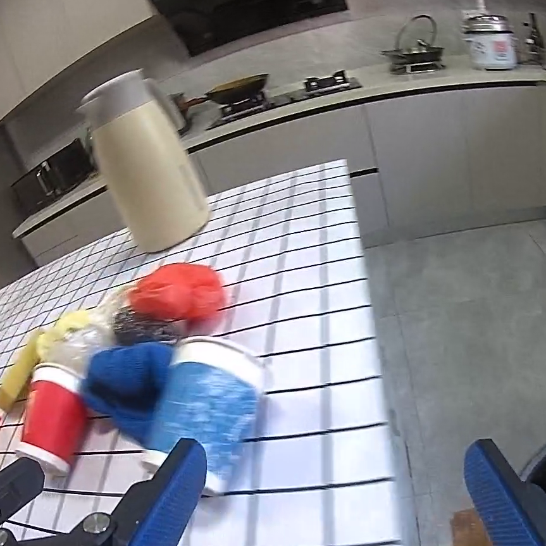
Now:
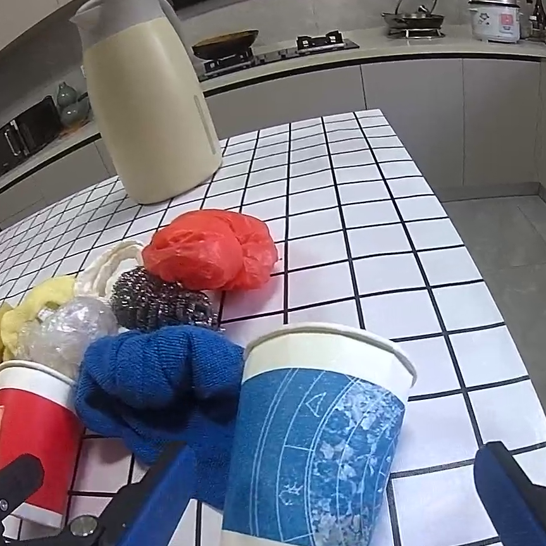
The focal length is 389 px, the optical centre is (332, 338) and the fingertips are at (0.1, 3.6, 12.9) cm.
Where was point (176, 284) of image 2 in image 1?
[149, 316]
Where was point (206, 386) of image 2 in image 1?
[159, 380]
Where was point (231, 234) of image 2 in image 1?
[185, 282]
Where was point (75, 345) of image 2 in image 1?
[85, 355]
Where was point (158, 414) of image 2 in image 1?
[133, 399]
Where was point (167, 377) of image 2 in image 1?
[138, 374]
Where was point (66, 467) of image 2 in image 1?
[74, 437]
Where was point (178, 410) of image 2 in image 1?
[144, 396]
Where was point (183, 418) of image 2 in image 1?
[147, 402]
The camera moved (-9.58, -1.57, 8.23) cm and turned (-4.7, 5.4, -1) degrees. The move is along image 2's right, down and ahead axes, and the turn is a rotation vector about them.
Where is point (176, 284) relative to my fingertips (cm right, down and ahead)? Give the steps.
In image 1: (149, 316)
Lens distortion: too large to triangulate
Depth by eye ~ 21.5 cm
Right of the camera ~ -9.3 cm
Down from the camera ~ -3.2 cm
From the fingertips = (right, down, depth) - fingertips = (-9.3, -3.2, 21.5) - (0.1, 3.6, 12.9) = (-9.4, -6.8, 8.6) cm
Between the fingers? no
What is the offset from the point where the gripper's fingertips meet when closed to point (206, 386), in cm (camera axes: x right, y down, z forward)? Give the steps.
In image 1: (159, 380)
Lens distortion: too large to triangulate
Depth by eye ~ 18.0 cm
Right of the camera ~ -6.1 cm
Down from the camera ~ 2.3 cm
From the fingertips = (right, down, depth) - fingertips = (-6.1, 2.3, 18.0) - (0.1, 3.6, 12.9) = (-6.2, -1.3, 5.1) cm
Between the fingers? no
